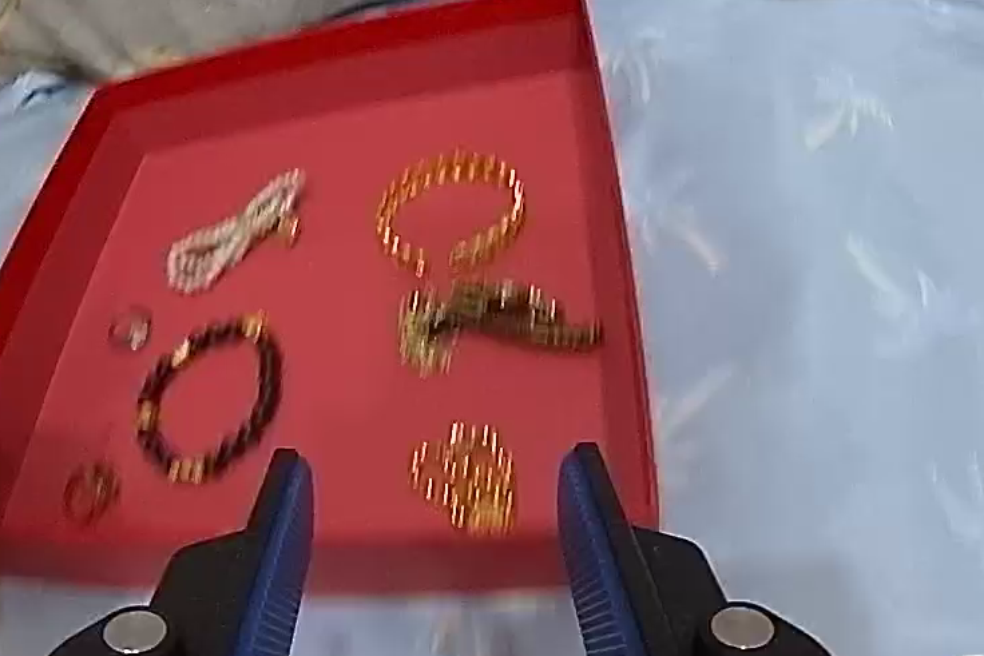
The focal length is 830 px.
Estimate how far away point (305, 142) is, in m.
0.387
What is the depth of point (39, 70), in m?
0.569
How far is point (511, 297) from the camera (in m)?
0.278
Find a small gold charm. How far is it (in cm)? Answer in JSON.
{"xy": [463, 478], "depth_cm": 24.9}
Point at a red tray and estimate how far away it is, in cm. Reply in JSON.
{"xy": [165, 152], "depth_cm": 41.3}
